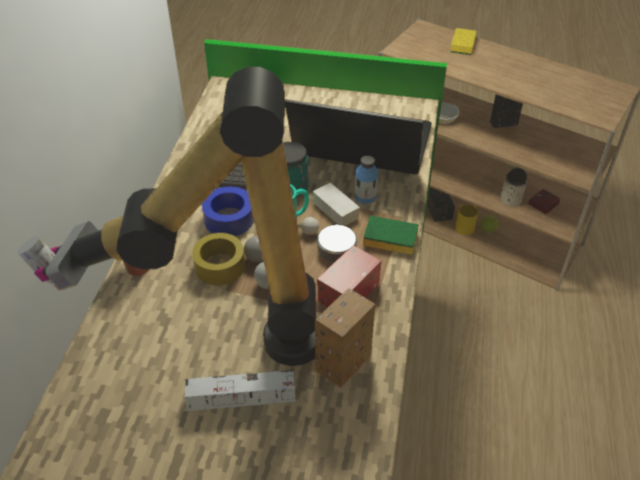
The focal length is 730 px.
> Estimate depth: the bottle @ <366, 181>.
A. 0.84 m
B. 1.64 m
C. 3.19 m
B
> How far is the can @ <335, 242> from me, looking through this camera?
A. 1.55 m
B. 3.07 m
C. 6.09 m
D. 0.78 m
A
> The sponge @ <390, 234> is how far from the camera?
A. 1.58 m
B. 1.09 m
A
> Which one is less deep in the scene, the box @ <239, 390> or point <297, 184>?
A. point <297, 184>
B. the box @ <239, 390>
B
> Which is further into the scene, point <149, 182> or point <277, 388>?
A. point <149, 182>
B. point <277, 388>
A
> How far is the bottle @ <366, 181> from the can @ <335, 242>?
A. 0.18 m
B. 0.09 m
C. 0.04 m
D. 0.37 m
A
